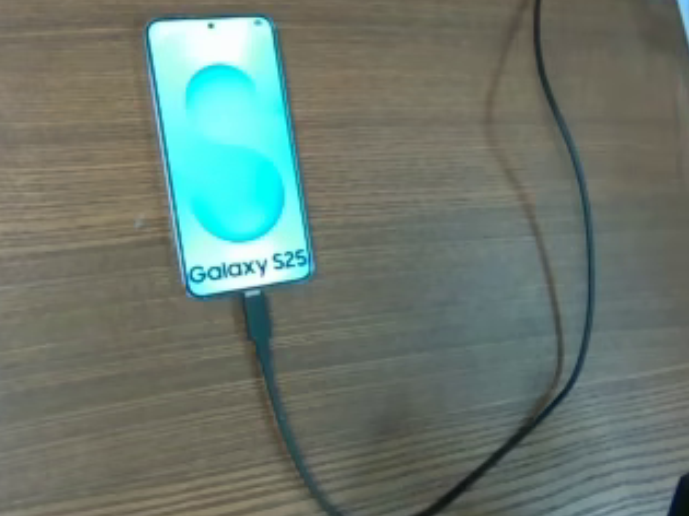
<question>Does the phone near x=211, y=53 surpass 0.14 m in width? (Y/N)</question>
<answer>N</answer>
